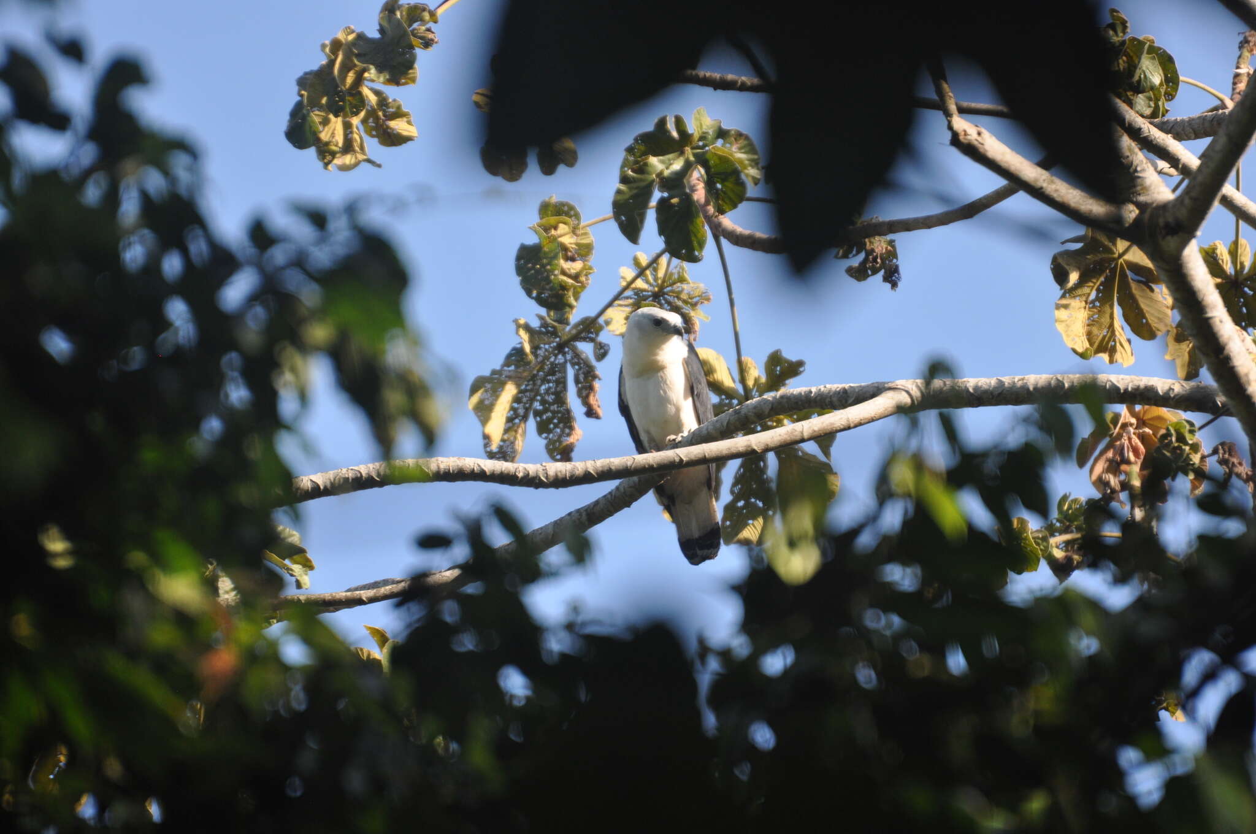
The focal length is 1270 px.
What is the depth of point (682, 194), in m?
2.27
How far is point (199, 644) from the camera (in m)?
1.15
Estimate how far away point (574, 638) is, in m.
1.25
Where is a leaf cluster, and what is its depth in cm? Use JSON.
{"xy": [545, 346], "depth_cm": 295.9}
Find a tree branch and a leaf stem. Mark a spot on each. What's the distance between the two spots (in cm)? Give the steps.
Tree branch: pixel (774, 437), depth ≈ 231.5 cm
Leaf stem: pixel (733, 314), depth ≈ 253.5 cm
Gap across the image ≈ 24.9 cm
Depth gap = 253.5 − 231.5 = 22.0 cm
Distance = √(gap across the image² + depth gap²) = √(24.9² + 22.0²) = 33.2 cm
